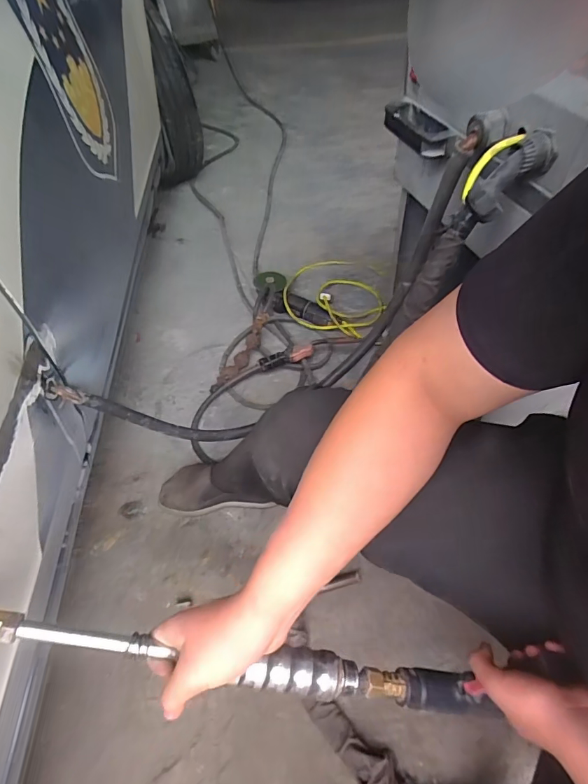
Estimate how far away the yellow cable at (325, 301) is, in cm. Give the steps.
Opposite edges: (283, 300), (383, 301)
Real size ≈ 31.2 cm
Size in the image = √((383 - 283)² + (301 - 300)²) = 100 px
Focal length ≈ 420 px
Depth = focal length × real size / size in the image = 420 × 31.2 / 100 = 131.0 cm
